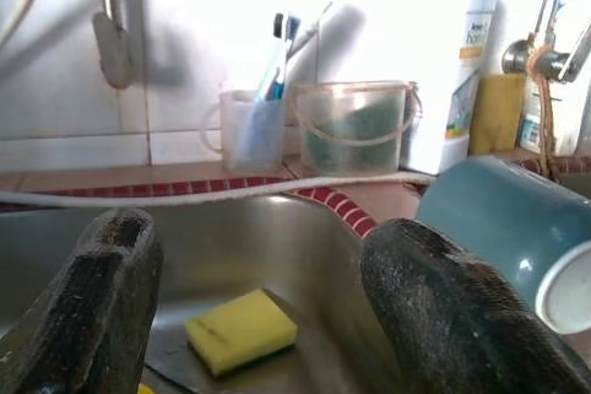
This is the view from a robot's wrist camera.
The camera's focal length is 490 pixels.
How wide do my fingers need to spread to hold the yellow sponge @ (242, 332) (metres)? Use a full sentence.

To fit around the yellow sponge @ (242, 332), the fingers should spread 0.065 m.

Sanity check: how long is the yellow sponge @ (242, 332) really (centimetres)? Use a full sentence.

The object referred to as the yellow sponge @ (242, 332) is roughly 9.3 cm long.

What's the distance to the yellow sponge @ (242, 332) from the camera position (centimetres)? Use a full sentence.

Looking through the camera, the yellow sponge @ (242, 332) is about 47.9 cm away.

